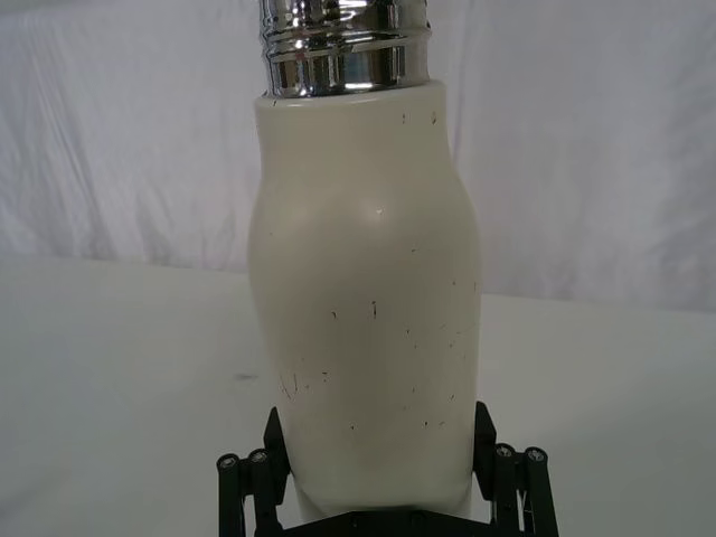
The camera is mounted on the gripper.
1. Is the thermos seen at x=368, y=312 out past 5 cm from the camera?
yes
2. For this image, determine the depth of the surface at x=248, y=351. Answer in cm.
From the viewpoint of this photo, the surface at x=248, y=351 is 38.8 cm away.
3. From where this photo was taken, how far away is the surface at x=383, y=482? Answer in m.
From the viewpoint of this photo, the surface at x=383, y=482 is 0.135 m away.
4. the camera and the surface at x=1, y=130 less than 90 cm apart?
yes
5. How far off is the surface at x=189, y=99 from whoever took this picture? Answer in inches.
Looking through the camera, the surface at x=189, y=99 is about 19.7 in away.
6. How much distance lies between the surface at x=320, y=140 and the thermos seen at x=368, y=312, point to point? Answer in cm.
The 3D distance between the surface at x=320, y=140 and the thermos seen at x=368, y=312 comes to 4.2 cm.
